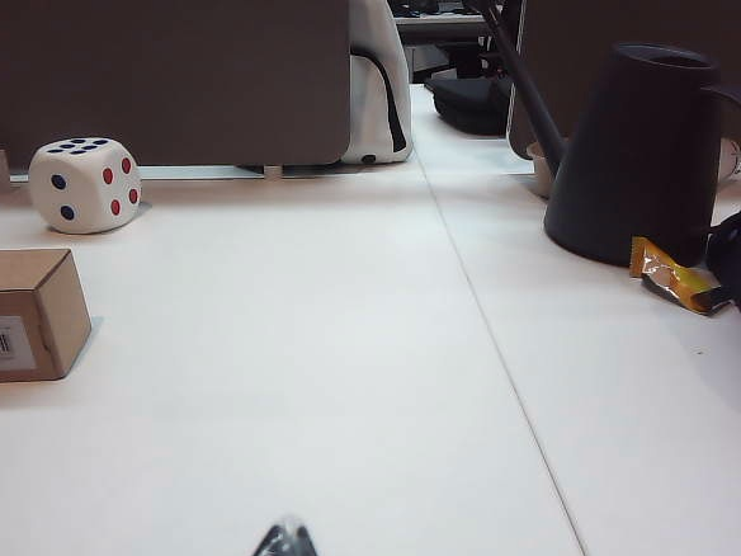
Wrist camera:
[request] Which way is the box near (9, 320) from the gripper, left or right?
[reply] left
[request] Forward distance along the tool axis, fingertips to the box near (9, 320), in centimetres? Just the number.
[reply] 23.4
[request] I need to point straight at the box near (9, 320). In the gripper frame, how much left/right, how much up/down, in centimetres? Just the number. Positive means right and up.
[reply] [-20.2, -11.6]
